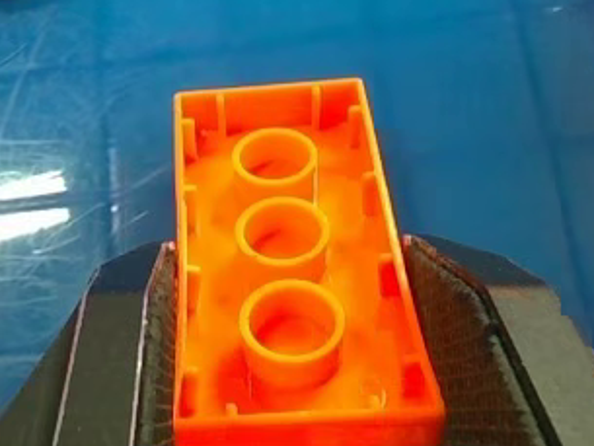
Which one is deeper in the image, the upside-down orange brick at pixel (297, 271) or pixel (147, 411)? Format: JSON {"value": "upside-down orange brick at pixel (297, 271)"}
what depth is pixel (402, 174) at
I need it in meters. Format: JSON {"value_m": 0.14}
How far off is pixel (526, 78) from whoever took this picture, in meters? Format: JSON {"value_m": 0.14}
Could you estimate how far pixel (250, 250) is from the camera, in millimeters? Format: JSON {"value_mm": 100}
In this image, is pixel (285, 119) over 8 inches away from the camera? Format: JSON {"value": false}
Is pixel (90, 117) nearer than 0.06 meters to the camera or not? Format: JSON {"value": false}
